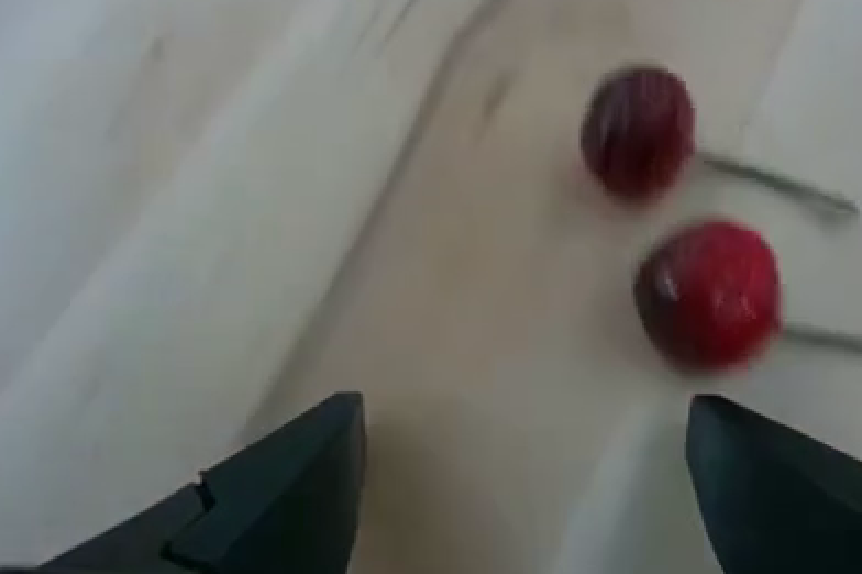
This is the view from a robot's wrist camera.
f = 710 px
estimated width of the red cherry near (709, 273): 2.1 cm
